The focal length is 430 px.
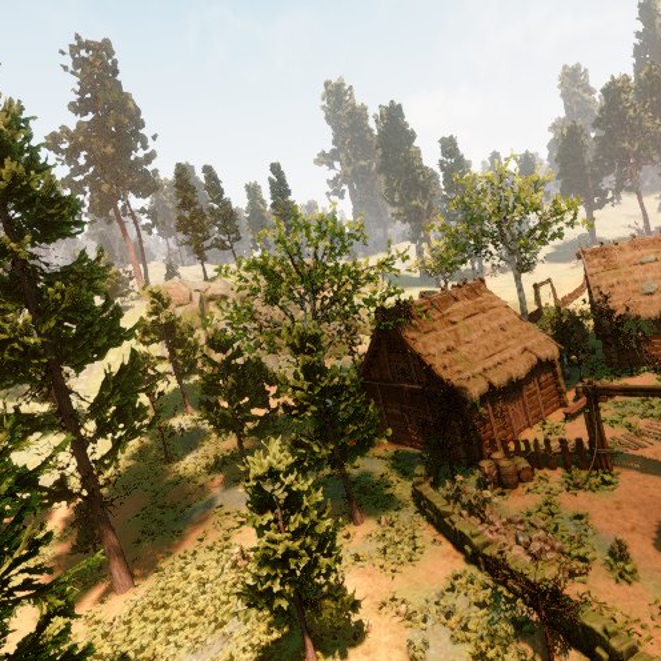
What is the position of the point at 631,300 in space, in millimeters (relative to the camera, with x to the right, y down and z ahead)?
(19673, -2005, 27091)

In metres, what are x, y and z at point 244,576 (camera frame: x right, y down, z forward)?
(-3.27, 9.40, 17.43)

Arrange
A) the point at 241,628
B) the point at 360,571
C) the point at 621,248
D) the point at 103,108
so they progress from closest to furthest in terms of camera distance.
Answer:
the point at 241,628 → the point at 360,571 → the point at 621,248 → the point at 103,108

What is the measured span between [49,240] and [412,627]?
69.5ft

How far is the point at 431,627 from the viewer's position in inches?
495

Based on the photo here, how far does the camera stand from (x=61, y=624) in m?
7.51

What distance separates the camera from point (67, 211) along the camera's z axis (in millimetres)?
19257

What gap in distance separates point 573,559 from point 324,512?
798 cm

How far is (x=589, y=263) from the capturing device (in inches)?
1185

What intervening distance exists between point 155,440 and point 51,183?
22.1 metres

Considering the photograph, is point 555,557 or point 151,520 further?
point 151,520

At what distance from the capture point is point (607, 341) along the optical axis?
2635cm

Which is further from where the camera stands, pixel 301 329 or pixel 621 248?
pixel 621 248

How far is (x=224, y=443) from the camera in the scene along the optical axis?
33477 mm

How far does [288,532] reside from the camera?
490 inches

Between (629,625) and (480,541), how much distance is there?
3981mm

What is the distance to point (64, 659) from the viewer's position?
33.8 feet

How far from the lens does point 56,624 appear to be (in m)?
7.43

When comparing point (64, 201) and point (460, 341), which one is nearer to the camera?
point (64, 201)

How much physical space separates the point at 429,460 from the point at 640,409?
1137 cm

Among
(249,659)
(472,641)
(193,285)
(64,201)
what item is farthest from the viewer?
(193,285)

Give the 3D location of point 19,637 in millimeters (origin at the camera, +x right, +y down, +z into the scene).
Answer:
(-13103, 12880, 19685)

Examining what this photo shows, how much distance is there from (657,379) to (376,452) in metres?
16.8
